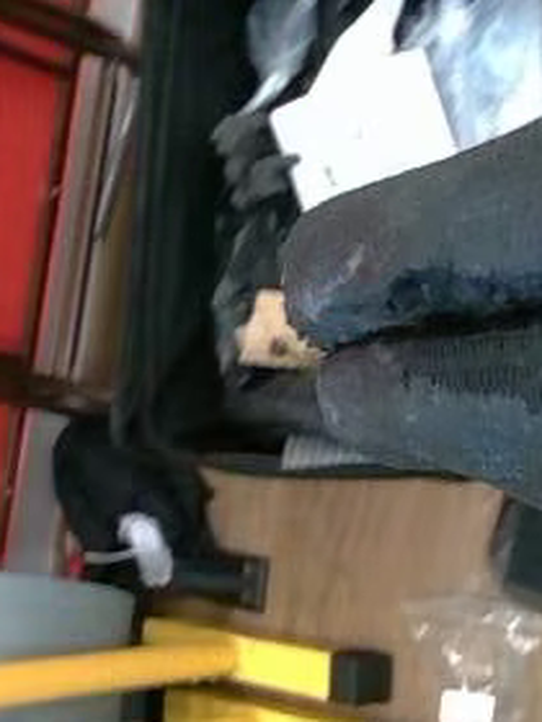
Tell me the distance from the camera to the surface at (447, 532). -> approx. 1032 millimeters
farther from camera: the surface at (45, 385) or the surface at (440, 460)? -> the surface at (45, 385)
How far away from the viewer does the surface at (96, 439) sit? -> approx. 1232 millimeters
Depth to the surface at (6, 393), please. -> approx. 1084 millimeters
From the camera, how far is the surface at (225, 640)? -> approx. 1131 millimeters
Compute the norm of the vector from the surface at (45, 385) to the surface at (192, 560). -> approx. 267 millimeters
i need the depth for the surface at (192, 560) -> approx. 1196 millimeters
